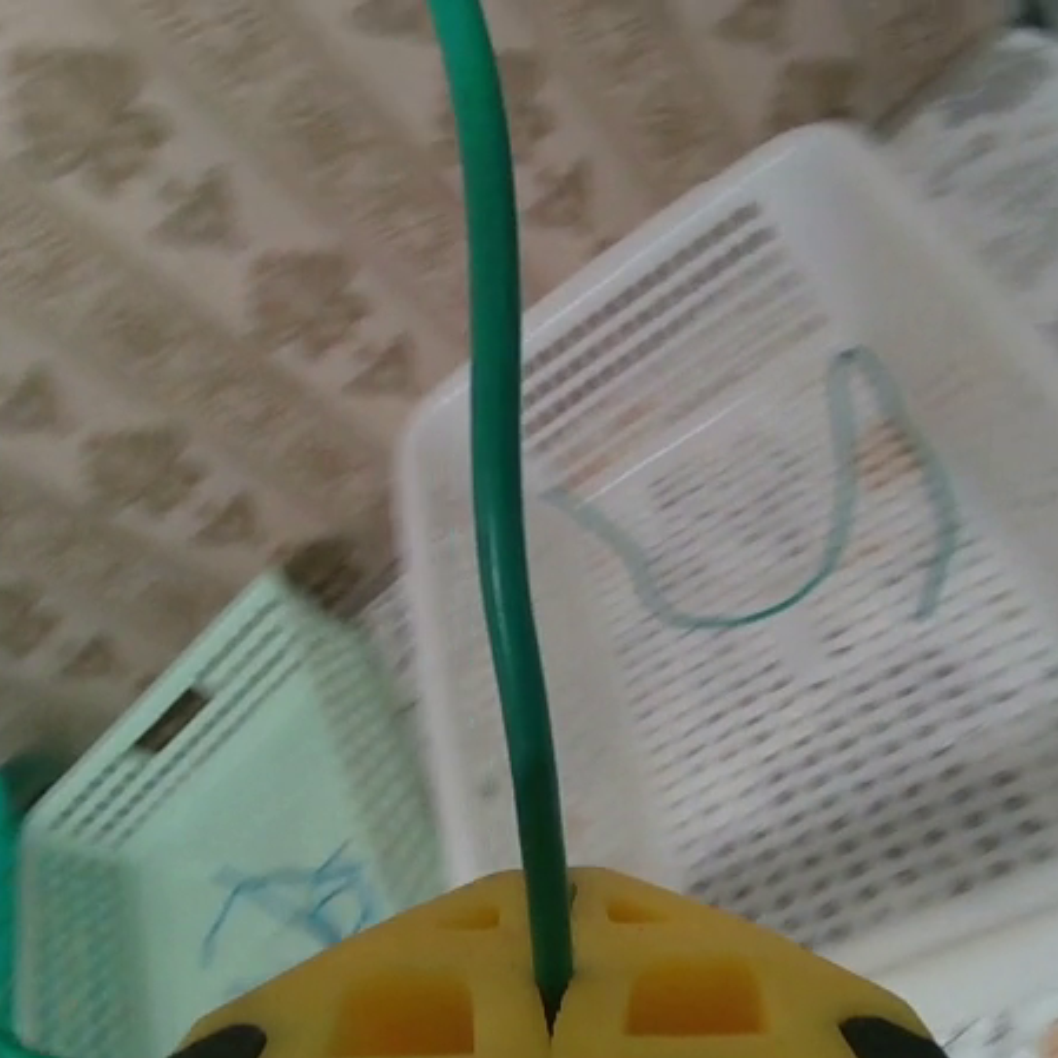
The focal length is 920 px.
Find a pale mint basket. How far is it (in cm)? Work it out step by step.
Location: (243, 823)
Endpoints: (19, 952), (397, 704)
Size in pixels = sqrt((397 - 19)**2 + (952 - 704)**2) = 452 px
Actual size ~ 26.3 cm
Distance = focal length * actual size / size in pixels = 920 * 26.3 / 452 = 53.5 cm
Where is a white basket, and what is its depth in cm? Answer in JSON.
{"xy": [884, 783], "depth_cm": 36.0}
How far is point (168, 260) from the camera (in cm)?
46.6
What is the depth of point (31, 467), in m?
0.512
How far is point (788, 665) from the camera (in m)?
0.409
